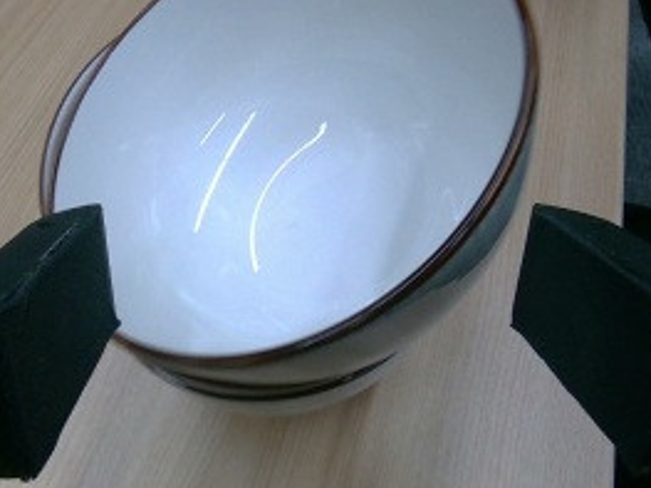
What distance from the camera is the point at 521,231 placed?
0.234 metres

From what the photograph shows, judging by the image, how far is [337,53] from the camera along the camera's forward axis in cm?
17.1

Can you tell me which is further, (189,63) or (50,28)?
(50,28)

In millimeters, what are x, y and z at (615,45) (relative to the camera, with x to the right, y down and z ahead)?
(148, -102, 288)

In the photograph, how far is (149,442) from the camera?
0.638 ft

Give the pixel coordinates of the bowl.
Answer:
(290, 167)

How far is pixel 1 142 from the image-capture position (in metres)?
0.276

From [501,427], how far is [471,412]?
11 mm

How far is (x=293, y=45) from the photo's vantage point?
174 mm

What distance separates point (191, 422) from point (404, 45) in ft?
0.493

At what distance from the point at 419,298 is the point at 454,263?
0.036ft

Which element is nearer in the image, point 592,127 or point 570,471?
point 570,471

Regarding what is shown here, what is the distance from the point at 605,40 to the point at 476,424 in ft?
0.703

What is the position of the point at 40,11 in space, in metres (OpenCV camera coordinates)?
(-0.184, -0.150, 0.332)

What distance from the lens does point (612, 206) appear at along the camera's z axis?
23.9 cm

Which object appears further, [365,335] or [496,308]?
[496,308]

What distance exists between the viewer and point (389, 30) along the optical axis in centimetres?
16.4

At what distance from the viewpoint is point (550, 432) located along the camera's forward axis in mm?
193
